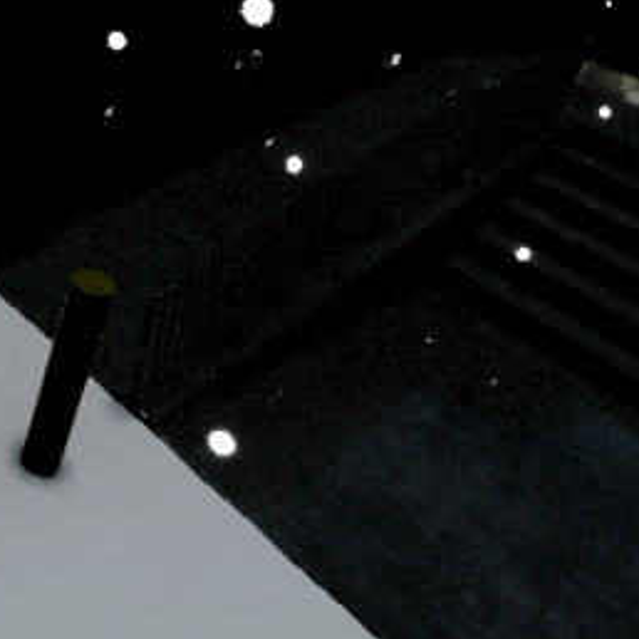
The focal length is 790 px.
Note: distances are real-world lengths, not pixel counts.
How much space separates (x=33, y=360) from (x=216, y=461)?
1.26 m

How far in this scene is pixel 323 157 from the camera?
298 inches

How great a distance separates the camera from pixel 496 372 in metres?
7.06

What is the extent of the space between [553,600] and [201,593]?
7.16ft

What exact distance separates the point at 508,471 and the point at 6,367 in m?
3.47

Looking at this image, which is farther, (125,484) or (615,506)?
(615,506)

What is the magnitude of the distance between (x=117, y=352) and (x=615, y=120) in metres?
7.70

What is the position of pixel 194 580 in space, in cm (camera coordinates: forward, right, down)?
(393, -64, 124)

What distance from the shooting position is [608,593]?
5.31 metres

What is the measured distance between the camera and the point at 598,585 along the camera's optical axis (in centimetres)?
533

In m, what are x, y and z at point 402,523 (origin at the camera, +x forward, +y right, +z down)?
(5.02, 0.42, 1.17)

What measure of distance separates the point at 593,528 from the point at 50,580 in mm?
3670

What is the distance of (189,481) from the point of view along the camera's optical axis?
4.42m

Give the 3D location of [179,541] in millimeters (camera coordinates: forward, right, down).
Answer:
(4074, -740, 1102)

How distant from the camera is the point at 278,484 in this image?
483 centimetres

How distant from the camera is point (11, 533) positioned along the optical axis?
12.0 ft

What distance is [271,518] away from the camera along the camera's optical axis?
458cm

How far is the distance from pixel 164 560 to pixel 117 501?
1.29 feet

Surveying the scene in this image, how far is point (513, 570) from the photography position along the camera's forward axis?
5107 millimetres
